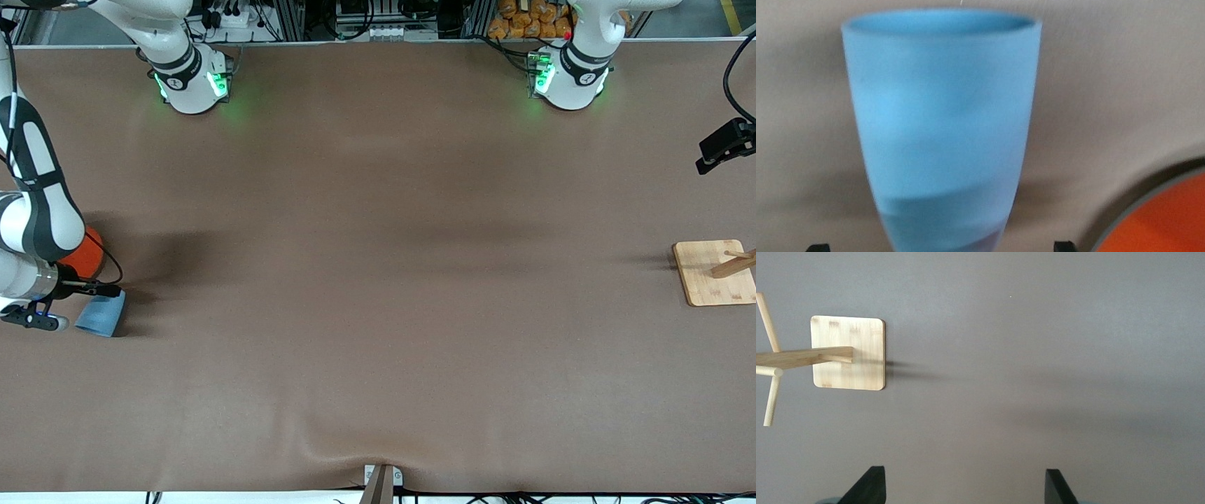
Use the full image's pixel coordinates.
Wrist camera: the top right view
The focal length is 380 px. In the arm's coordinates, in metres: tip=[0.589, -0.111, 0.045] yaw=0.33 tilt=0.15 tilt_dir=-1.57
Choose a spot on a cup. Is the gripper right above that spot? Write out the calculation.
Cup: at (941, 139)
Where the gripper would land: (945, 240)
Offset right in the picture ~ 0.000 m
Offset up in the picture ~ 0.051 m
Picture right, in the arm's axes = (cos(yaw), sin(yaw)) = (cos(0.33), sin(0.33)) = (0.946, 0.324)
Picture up, in the arm's axes = (-sin(yaw), cos(yaw)) = (-0.324, 0.946)
Move = offset right * picture right + offset up * picture up = 0.000 * (0.946, 0.324) + 0.051 * (-0.324, 0.946) = (-0.017, 0.048) m
Goal = tip + move = (0.589, -0.111) + (-0.017, 0.048) = (0.572, -0.063) m
Distance to move = sqrt((-0.017)**2 + 0.048**2) = 0.051 m
Lined up (within 0.02 m)? 0.051 >= 0.02, so no
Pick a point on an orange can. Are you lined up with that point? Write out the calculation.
Orange can: at (1201, 247)
Where the gripper would land: (945, 240)
Offset right in the picture ~ 0.111 m
Offset up in the picture ~ 0.002 m
Picture right, in the arm's axes = (cos(yaw), sin(yaw)) = (cos(0.33), sin(0.33)) = (0.946, 0.324)
Picture up, in the arm's axes = (-sin(yaw), cos(yaw)) = (-0.324, 0.946)
Move = offset right * picture right + offset up * picture up = 0.111 * (0.946, 0.324) + 0.002 * (-0.324, 0.946) = (0.104, 0.038) m
Goal = tip + move = (0.589, -0.111) + (0.104, 0.038) = (0.693, -0.073) m
Distance to move = sqrt(0.104**2 + 0.038**2) = 0.111 m
Lined up (within 0.02 m)? 0.111 >= 0.02, so no
